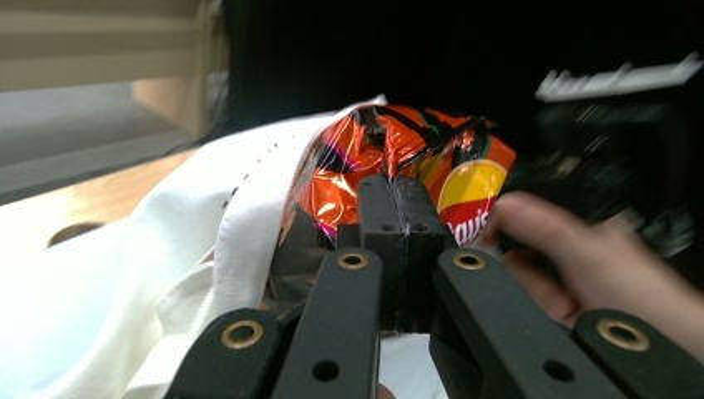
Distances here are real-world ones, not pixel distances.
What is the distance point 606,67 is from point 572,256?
0.850m

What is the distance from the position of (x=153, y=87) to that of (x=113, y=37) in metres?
0.634

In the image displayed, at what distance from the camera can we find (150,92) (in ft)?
6.366

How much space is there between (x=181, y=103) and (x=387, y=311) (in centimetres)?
201.0

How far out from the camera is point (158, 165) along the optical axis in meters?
0.439

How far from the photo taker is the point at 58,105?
1.785 meters

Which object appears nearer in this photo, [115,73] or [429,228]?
[429,228]

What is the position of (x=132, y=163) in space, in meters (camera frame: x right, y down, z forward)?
(-0.954, -0.156, 1.556)

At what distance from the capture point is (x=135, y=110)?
1.923 m

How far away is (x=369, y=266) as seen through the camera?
75 mm

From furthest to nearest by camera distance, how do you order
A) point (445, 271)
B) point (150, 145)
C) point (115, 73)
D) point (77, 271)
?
point (150, 145) > point (115, 73) > point (77, 271) > point (445, 271)

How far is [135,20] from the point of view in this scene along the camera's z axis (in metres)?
1.330

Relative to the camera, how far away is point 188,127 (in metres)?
1.864

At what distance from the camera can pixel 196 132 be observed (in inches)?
72.63

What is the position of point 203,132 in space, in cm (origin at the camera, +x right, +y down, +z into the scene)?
(-74.6, -34.0, 181.0)

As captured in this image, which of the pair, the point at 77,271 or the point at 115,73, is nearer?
the point at 77,271

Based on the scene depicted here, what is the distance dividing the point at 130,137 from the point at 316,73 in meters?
1.036

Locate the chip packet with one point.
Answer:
[391,158]
